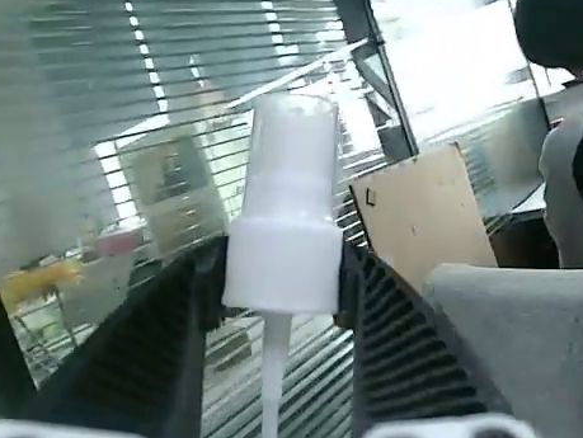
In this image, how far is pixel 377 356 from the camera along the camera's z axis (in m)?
0.10

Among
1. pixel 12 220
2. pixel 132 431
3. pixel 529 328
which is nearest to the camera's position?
pixel 132 431

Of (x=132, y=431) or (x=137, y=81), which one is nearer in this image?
(x=132, y=431)

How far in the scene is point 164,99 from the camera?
886mm

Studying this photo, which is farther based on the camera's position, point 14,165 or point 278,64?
point 278,64

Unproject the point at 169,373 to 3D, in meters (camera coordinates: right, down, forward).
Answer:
(-0.020, 0.025, 0.096)

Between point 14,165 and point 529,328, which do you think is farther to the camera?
point 14,165

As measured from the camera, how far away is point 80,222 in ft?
2.51

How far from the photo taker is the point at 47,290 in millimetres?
725

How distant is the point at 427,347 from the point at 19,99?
0.75 metres

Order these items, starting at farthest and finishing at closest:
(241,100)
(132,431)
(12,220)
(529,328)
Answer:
(241,100) → (12,220) → (529,328) → (132,431)

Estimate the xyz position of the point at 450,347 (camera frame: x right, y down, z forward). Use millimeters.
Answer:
(28, 22, 100)

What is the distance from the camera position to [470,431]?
8.0 centimetres

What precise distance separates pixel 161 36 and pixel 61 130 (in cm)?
24.4

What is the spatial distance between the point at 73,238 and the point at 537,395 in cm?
57.3

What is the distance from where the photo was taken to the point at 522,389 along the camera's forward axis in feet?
1.63

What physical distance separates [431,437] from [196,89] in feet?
2.96

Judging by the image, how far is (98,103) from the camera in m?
0.81

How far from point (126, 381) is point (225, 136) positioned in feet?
2.88

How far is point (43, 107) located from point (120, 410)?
0.75 metres

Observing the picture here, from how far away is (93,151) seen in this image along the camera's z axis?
791mm

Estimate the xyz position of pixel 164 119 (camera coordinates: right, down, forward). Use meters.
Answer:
(-0.195, -0.152, 0.879)

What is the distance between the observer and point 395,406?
88 mm
